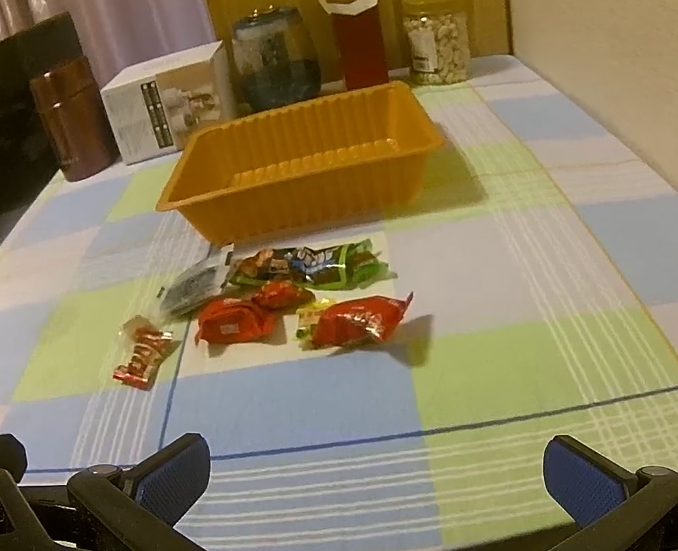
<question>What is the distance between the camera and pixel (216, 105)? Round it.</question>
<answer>0.73 metres</answer>
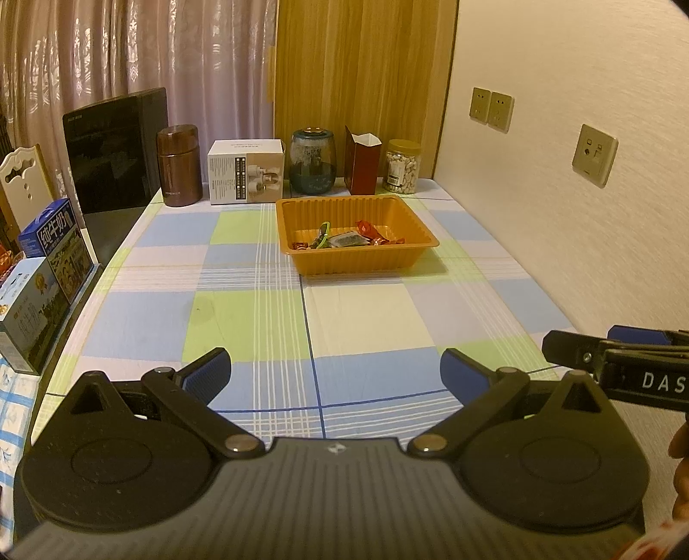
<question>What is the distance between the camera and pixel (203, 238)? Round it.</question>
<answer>0.63 metres</answer>
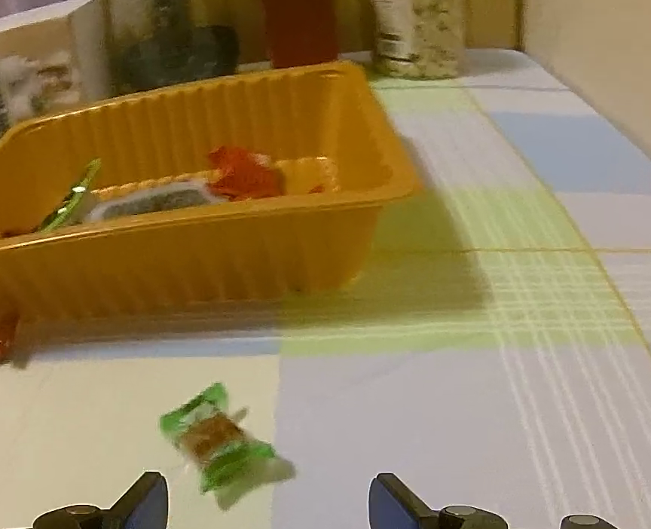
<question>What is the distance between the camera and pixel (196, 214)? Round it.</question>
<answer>0.23 metres</answer>
